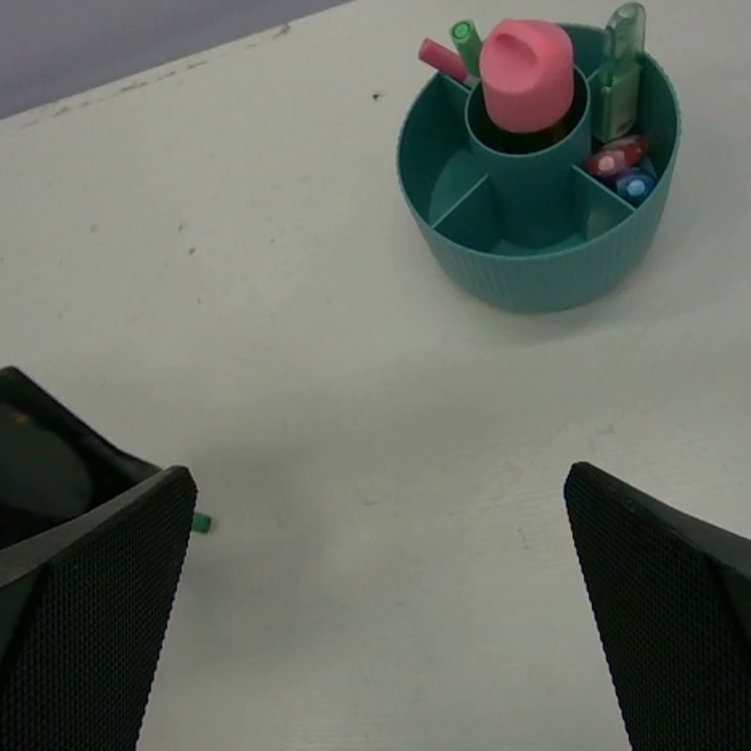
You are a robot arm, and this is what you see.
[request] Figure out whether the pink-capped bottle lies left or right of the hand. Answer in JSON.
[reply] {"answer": "right"}
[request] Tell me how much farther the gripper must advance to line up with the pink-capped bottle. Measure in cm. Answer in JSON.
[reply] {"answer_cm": 20.4}
